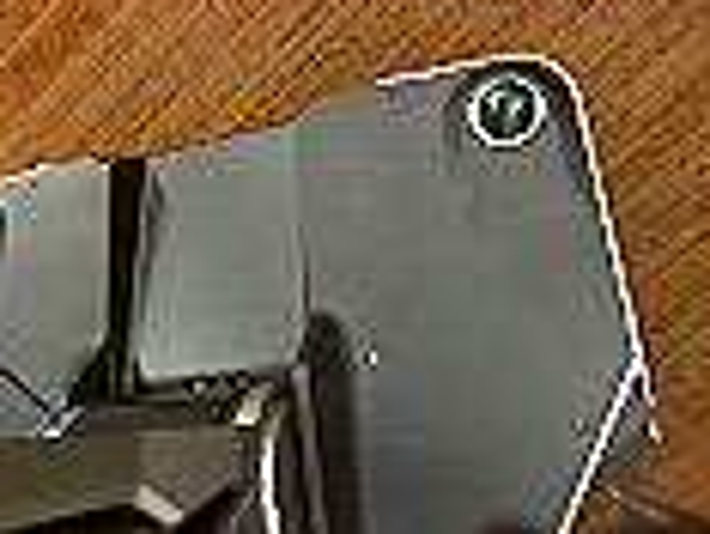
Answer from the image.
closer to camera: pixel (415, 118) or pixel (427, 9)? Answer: Pixel (415, 118).
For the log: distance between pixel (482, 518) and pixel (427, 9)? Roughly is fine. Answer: ~601 millimeters.
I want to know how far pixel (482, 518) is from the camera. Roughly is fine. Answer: ~366 millimeters.
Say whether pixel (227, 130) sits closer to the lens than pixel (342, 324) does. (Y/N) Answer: N.
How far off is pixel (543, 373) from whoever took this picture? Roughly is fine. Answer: ~373 millimeters.
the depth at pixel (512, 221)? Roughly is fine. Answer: ~395 millimeters.
